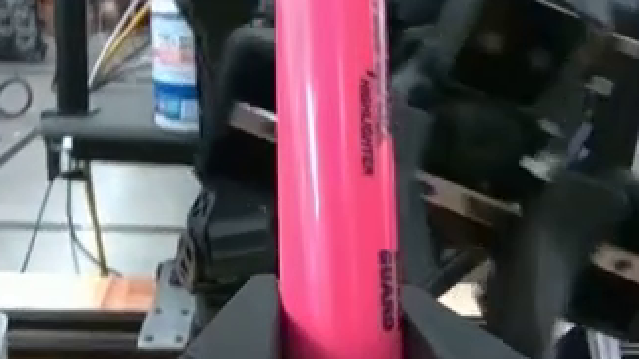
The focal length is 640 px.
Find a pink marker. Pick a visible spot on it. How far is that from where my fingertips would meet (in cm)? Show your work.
Where the fingertips would meet: pixel (346, 311), depth: about 11.0 cm
Pink marker: pixel (336, 164), depth: about 9.2 cm
Forward = object depth - fingertip depth = 9.2 - 11.0 = -1.8 cm
Right of the fingertips: about -0.3 cm
Down from the fingertips: about -2.4 cm
Straight-line distance = sqrt(forward^2 + right^2 + down^2) = sqrt((-1.8)^2 + (-0.3)^2 + (-2.4)^2) = 3.0 cm
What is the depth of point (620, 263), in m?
0.236
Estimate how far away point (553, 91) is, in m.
0.223
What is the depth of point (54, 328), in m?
0.681
